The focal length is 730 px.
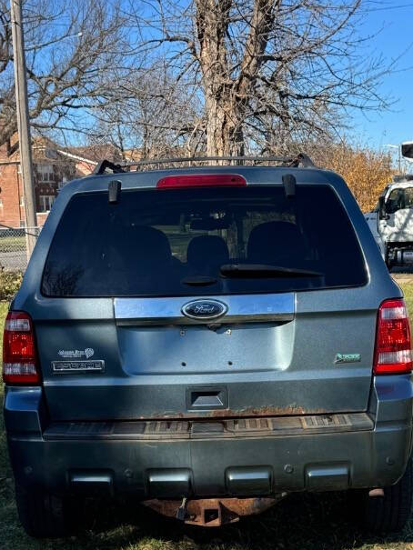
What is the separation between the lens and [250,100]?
13.4m

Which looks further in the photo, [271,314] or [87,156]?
[87,156]

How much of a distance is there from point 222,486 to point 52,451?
719 millimetres

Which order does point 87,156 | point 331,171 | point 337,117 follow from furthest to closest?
point 87,156, point 337,117, point 331,171

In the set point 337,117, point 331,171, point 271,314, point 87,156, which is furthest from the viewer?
point 87,156

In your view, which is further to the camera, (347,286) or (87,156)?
(87,156)

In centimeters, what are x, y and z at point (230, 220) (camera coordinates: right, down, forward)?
(12, -26, 351)

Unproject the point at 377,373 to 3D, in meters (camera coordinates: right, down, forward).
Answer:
(0.72, 0.41, 3.07)

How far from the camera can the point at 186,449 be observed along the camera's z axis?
116 inches

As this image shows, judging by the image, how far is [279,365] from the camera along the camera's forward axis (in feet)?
9.98

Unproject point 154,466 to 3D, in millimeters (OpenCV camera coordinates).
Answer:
(-212, 779, 2985)

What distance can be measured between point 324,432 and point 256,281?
678mm

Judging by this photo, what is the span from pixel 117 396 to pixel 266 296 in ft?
2.46

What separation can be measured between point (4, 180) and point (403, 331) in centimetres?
7342

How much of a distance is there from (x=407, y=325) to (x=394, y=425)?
437 millimetres

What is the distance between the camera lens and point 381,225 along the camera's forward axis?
20.7 m

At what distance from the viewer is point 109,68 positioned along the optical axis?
32.7 m

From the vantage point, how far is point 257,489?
9.84 feet

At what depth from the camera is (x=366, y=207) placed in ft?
135

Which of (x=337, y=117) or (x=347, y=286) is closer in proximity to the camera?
(x=347, y=286)

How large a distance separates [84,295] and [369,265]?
124cm

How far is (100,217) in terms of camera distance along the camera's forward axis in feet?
11.0

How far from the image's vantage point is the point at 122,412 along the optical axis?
3078 mm
